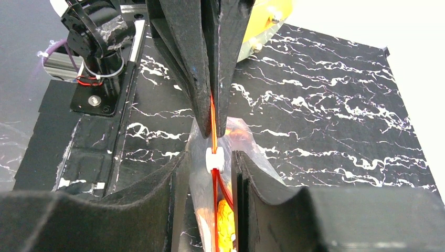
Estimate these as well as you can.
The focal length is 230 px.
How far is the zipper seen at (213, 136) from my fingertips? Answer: Looks like 1.6 cm.
